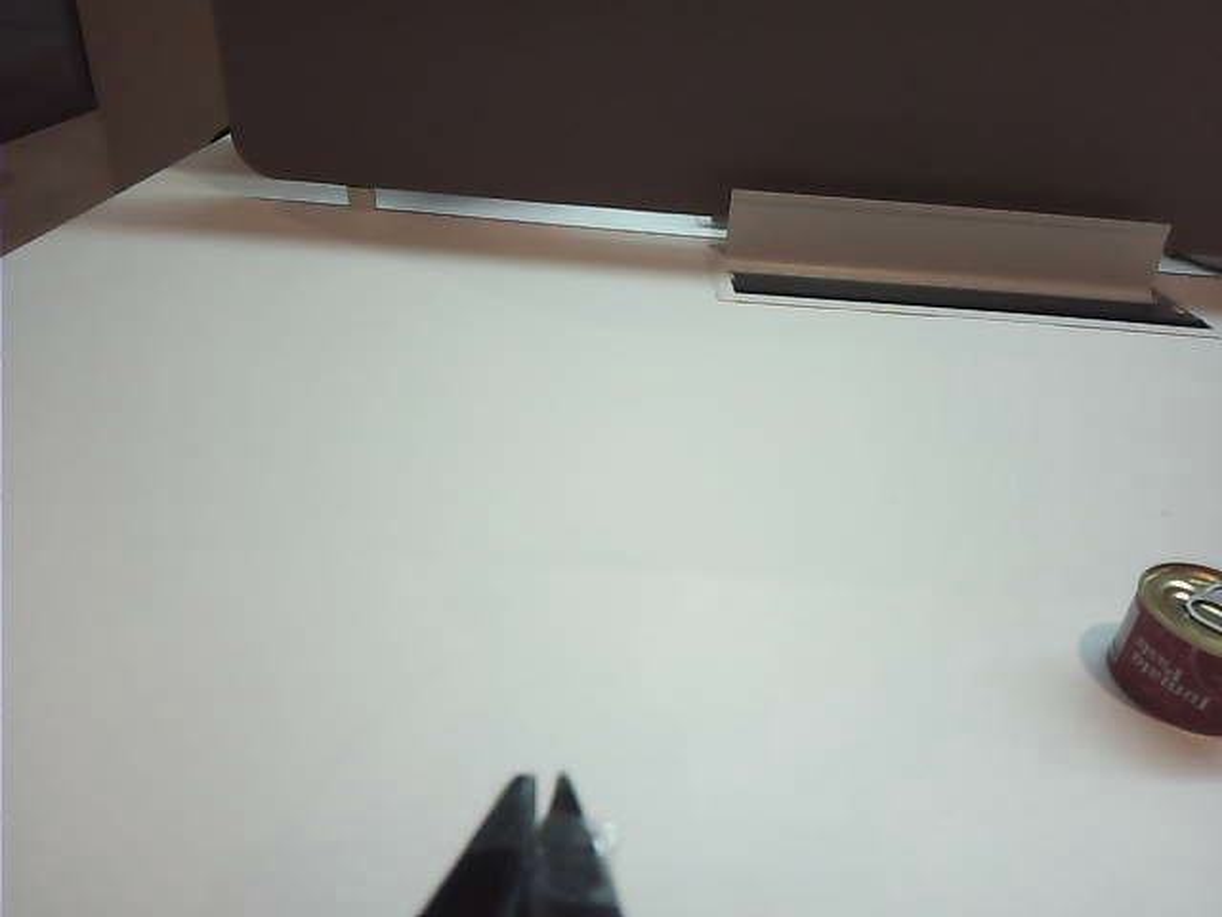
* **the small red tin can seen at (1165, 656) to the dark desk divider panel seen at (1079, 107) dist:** 56.6 cm
